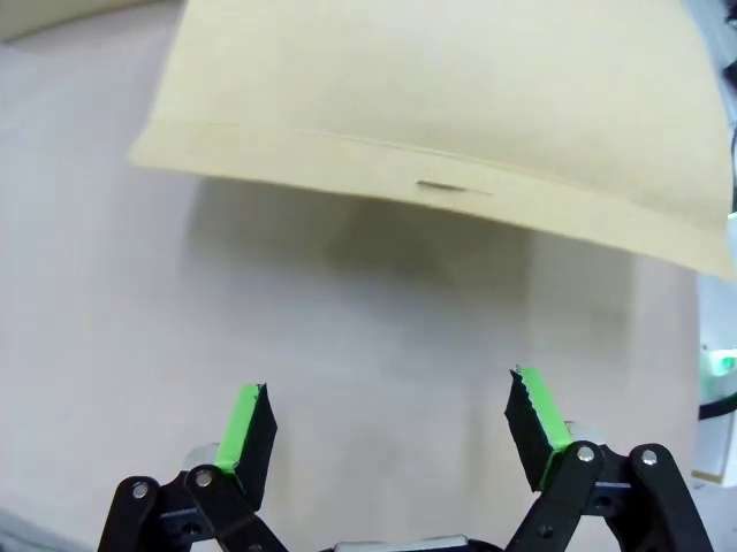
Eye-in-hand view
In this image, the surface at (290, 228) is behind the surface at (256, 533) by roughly 13.6 centimetres.
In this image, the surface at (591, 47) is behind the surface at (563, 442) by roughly 4.2 centimetres.
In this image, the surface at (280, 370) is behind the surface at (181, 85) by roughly 5.8 centimetres.
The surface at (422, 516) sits 18.5 centimetres from the camera.
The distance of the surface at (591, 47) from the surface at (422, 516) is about 23.1 centimetres.
